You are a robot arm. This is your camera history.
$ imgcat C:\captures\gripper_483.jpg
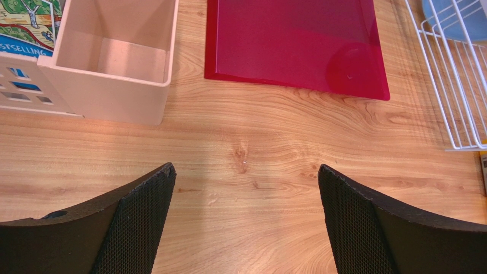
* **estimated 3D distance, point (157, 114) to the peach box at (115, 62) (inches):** 3
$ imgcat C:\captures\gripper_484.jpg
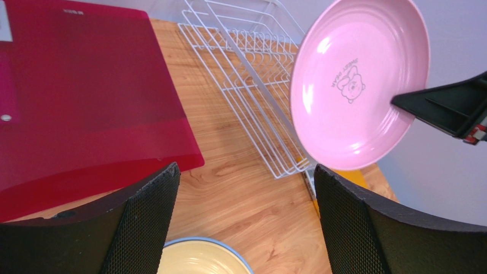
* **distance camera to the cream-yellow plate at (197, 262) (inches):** 12
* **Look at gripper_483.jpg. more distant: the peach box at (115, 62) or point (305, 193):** point (305, 193)
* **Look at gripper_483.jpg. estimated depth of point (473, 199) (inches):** 15
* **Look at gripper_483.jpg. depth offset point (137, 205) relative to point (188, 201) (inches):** -5
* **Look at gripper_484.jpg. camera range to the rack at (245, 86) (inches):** 22
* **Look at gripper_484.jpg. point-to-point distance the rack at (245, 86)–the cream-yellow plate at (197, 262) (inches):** 15
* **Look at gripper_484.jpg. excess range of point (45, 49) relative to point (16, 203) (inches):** 3
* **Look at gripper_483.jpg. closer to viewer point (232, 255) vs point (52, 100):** point (52, 100)
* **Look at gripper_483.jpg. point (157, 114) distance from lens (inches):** 8
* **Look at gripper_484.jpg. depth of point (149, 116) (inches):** 14
